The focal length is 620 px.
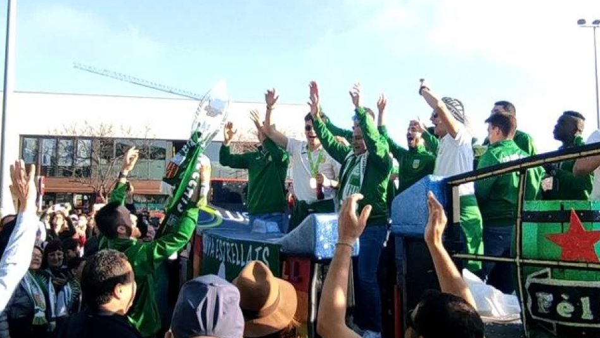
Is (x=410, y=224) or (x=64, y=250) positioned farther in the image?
(x=64, y=250)

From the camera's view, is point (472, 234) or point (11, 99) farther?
point (11, 99)

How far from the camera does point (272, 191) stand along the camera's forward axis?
6.88m

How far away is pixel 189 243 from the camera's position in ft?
19.7

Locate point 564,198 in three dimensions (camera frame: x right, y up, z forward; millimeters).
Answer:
(1887, -212, 4495)

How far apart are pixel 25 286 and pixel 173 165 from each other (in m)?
1.35

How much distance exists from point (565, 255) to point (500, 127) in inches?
65.3

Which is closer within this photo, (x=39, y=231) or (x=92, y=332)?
(x=92, y=332)

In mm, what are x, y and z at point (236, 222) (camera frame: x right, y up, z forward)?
(-639, -536, 6220)

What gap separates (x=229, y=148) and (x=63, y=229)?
3327 mm

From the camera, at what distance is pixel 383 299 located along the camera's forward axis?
455 centimetres

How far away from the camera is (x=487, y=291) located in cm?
362

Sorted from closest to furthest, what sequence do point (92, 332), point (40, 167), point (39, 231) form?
point (92, 332)
point (39, 231)
point (40, 167)

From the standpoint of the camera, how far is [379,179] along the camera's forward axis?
5.08 metres

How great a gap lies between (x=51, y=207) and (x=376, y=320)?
977 centimetres

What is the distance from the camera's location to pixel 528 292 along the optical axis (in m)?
3.04

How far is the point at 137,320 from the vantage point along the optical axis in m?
3.94

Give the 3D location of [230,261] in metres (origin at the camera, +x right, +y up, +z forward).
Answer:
(-0.52, -0.69, 4.62)

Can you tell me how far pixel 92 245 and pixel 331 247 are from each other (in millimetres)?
3906

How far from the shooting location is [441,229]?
2.71m

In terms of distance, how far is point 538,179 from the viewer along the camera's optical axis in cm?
425

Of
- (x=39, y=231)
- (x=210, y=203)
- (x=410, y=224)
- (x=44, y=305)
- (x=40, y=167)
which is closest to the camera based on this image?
(x=410, y=224)

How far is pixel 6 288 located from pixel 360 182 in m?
2.96
